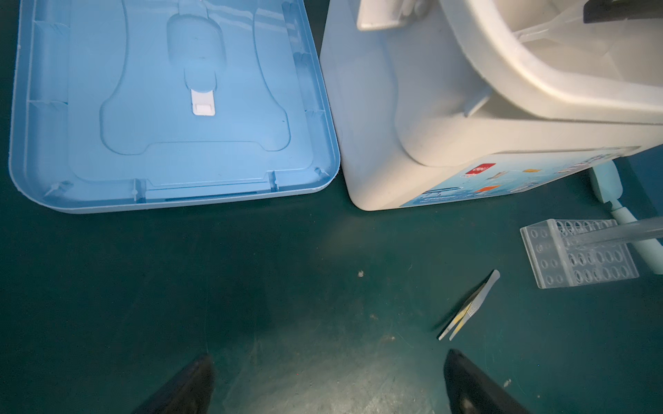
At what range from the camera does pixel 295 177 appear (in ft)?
0.724

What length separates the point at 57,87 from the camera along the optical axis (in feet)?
0.602

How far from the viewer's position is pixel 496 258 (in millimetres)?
277

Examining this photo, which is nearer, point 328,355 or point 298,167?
point 328,355

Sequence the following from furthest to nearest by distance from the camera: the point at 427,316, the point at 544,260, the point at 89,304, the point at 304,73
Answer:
the point at 544,260 → the point at 304,73 → the point at 427,316 → the point at 89,304

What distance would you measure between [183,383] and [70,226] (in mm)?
171

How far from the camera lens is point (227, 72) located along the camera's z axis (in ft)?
0.760

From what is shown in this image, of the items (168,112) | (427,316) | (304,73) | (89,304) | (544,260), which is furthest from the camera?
(544,260)

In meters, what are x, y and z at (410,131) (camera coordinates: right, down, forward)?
(0.049, -0.048, 0.136)

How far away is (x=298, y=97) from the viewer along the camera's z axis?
24.6 centimetres

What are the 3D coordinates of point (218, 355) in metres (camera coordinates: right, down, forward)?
(-0.080, 0.094, 0.170)

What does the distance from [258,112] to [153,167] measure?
10.2cm

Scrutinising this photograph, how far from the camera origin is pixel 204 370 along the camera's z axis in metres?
0.085

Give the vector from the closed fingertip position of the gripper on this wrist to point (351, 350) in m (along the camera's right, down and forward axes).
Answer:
(0.021, 0.054, 0.105)

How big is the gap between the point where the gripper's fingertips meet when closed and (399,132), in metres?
0.121

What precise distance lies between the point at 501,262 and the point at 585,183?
0.844 ft

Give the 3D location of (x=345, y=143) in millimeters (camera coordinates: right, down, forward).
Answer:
(17, -67, 221)

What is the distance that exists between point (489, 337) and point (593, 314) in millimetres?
186

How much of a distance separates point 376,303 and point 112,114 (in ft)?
0.891

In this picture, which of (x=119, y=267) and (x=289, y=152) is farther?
(x=289, y=152)

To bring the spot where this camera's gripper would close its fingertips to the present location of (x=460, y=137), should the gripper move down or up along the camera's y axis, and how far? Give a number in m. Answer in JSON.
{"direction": "up", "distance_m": 0.091}

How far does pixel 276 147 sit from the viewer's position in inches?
8.84

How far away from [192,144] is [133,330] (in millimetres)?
141

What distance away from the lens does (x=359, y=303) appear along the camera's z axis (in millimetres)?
212

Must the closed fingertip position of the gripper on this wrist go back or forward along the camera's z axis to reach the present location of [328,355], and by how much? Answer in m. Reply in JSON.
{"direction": "forward", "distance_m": 0.098}

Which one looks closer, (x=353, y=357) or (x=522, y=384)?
(x=353, y=357)

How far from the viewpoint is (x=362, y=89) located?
0.181 metres
